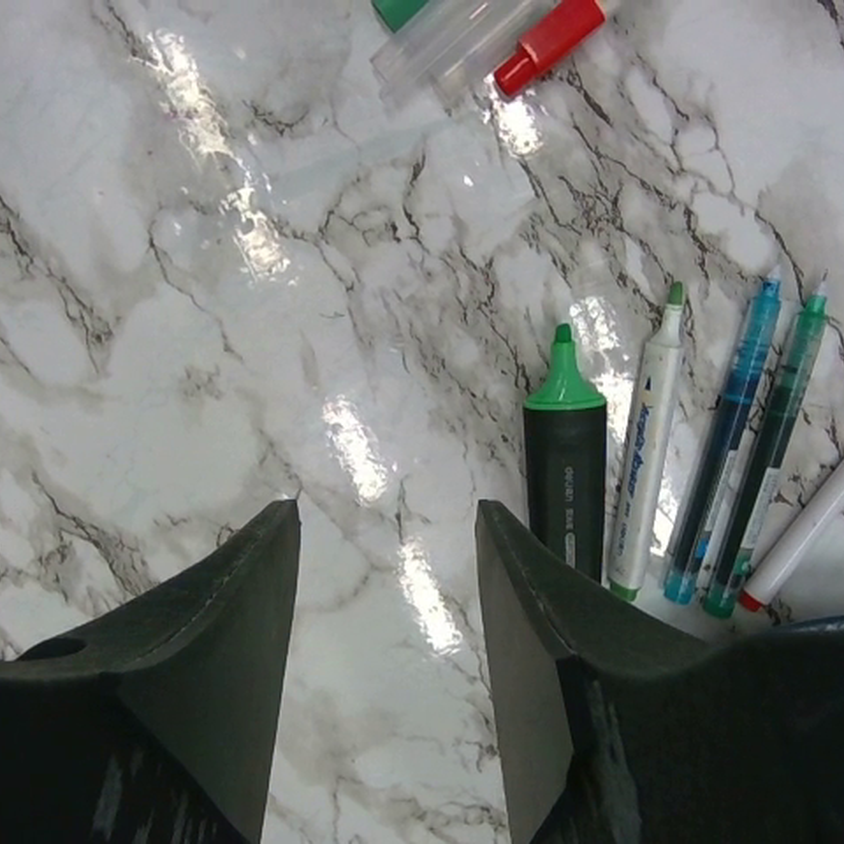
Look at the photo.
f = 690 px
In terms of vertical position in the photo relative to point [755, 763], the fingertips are further up.
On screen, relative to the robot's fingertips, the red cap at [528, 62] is higher.
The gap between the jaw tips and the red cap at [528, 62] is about 14.4cm.
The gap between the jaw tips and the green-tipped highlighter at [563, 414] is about 9.5cm.
